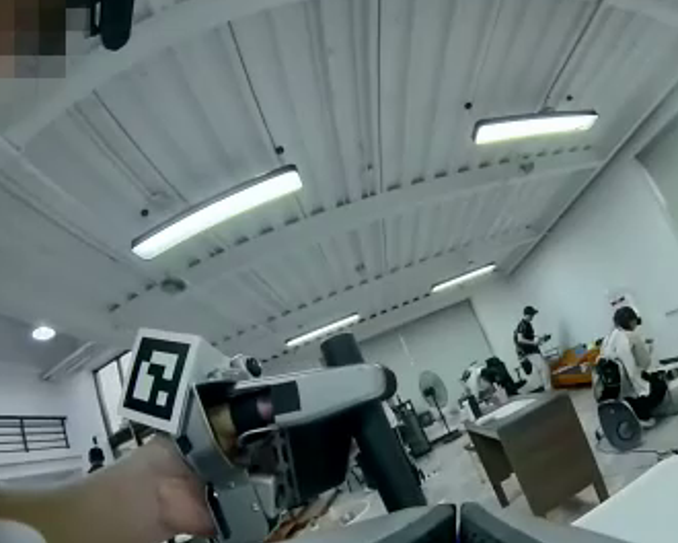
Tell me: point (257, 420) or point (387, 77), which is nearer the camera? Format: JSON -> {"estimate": "point (257, 420)"}
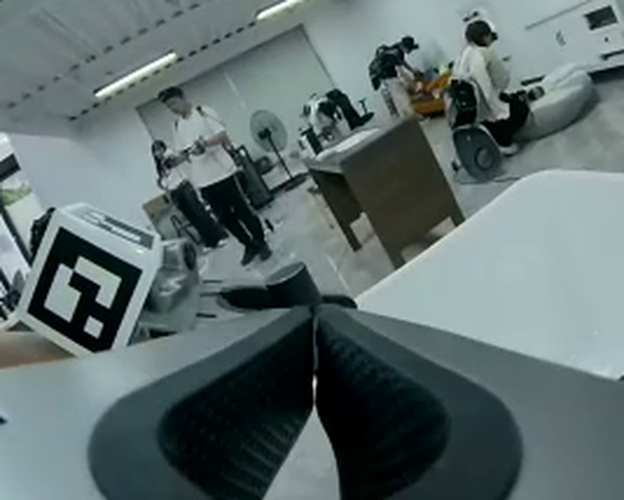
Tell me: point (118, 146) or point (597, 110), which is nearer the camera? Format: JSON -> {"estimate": "point (597, 110)"}
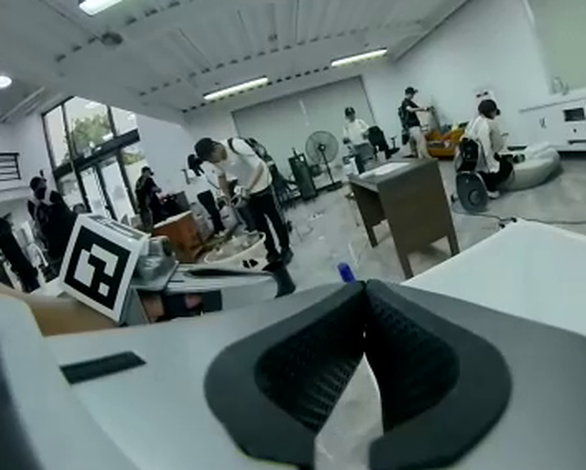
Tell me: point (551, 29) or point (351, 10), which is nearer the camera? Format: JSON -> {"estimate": "point (551, 29)"}
